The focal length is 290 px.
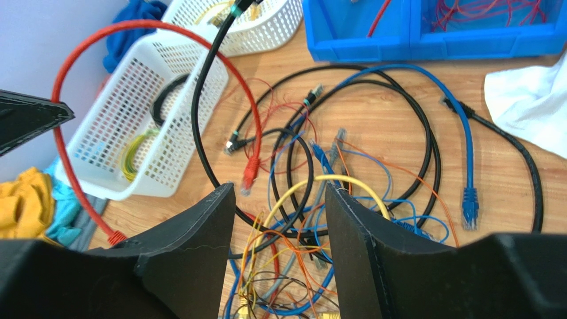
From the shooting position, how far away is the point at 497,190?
0.992ft

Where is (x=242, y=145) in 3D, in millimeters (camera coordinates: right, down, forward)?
(-64, -23, 482)

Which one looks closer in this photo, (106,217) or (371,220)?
(371,220)

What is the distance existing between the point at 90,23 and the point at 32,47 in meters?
0.152

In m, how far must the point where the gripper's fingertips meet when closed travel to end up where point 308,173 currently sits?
0.267

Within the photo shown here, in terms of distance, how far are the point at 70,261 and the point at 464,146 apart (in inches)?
15.28

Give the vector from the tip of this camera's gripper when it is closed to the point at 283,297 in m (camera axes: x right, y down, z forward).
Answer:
(0.005, 0.154, 0.201)

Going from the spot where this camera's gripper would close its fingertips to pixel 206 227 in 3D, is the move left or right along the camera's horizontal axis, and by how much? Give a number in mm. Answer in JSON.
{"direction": "left", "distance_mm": 24}

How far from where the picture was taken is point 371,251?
7.1 cm

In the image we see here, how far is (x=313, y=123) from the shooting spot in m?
0.449

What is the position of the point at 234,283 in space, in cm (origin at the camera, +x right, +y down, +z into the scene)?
(-6.0, 16.6, 37.8)

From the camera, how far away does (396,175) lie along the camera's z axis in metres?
0.357

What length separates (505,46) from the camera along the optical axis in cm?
32.7

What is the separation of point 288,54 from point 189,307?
532 mm

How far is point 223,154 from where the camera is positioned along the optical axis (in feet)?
1.662

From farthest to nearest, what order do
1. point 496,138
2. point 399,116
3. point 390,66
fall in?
point 390,66, point 399,116, point 496,138

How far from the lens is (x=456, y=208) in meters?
0.311

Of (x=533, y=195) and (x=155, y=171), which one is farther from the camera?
(x=155, y=171)

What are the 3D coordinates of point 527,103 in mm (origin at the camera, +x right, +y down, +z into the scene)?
(262, -59, 300)

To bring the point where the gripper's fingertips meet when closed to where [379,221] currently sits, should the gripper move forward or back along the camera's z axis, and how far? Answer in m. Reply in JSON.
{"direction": "back", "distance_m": 0.058}

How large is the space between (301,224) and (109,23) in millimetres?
789

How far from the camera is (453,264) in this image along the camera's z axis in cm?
4.2

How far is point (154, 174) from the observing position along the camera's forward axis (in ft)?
1.453

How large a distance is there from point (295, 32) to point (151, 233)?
56.2 centimetres

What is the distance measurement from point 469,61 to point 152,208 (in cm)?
55.9

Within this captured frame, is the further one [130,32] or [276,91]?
[130,32]

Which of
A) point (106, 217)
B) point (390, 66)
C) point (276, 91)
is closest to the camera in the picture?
point (390, 66)
